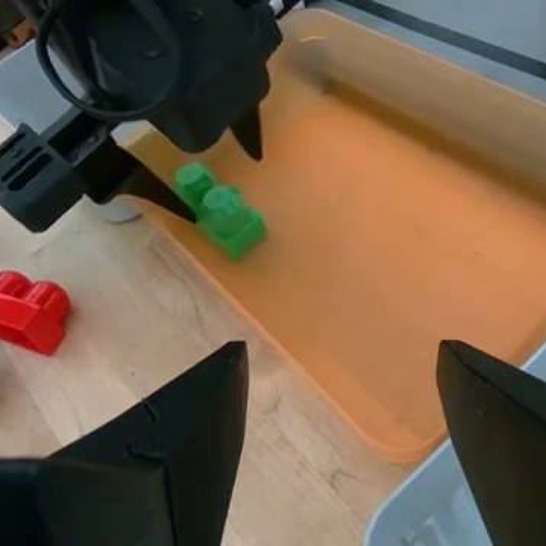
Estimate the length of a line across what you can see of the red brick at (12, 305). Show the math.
Actual size ≈ 4.3 cm
Endpoints: (0, 338), (25, 274)
Size in pixels = √((25 − 0)² + (338 − 274)²) = 69 px
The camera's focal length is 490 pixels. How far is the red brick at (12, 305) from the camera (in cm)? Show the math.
Distance = focal length × actual size ÷ size in pixels = 490 × 4.3 ÷ 69 = 30.5 cm
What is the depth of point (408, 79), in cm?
30.4
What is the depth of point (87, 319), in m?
0.316
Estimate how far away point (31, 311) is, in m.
0.288
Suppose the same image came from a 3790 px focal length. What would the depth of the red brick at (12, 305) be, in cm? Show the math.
Distance = focal length × actual size ÷ size in pixels = 3790 × 4.3 ÷ 69 = 236.2 cm
